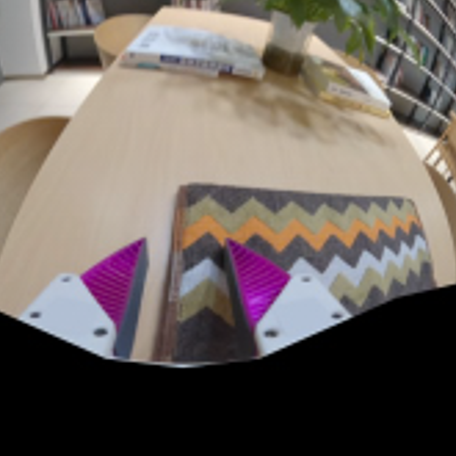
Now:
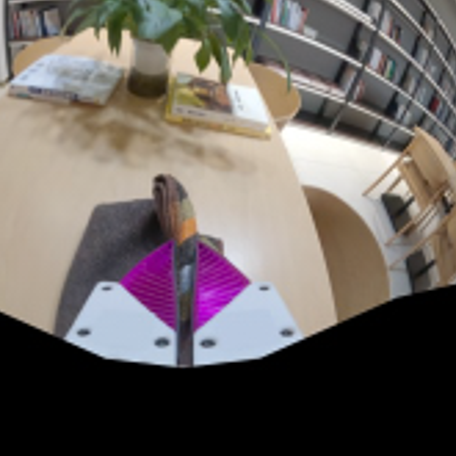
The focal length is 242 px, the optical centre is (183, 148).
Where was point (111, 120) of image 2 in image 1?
[276, 95]
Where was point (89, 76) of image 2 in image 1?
[228, 48]
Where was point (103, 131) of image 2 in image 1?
[278, 106]
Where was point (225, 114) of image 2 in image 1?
[364, 95]
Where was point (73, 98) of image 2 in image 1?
[226, 69]
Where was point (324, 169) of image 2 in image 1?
hidden
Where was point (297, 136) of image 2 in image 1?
hidden
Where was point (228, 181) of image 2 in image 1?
[387, 154]
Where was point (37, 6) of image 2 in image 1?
out of view
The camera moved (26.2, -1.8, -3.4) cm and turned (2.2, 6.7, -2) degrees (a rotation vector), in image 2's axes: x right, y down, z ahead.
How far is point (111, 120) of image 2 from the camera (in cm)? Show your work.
Same point in image 1: (276, 95)
Lens distortion: too large to triangulate
Depth ≈ 46.1 cm
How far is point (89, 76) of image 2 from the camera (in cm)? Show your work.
Same point in image 1: (228, 48)
Lens distortion: too large to triangulate
Depth ≈ 51.7 cm
